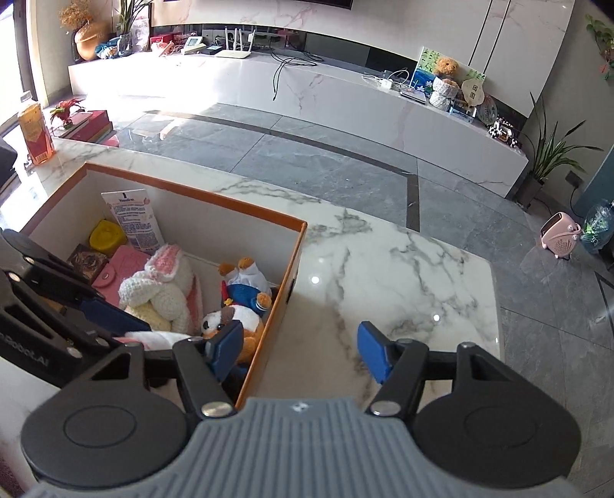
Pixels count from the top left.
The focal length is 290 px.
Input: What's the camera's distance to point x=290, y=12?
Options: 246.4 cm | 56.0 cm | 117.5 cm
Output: 117.5 cm
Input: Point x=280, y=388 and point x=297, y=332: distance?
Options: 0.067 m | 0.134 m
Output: 0.067 m
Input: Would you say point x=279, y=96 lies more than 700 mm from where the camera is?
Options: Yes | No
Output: Yes
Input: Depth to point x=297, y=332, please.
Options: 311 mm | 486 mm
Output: 311 mm
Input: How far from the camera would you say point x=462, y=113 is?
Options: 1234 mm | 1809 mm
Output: 1234 mm
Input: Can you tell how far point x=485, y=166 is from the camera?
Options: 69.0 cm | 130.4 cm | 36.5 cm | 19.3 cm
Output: 130.4 cm
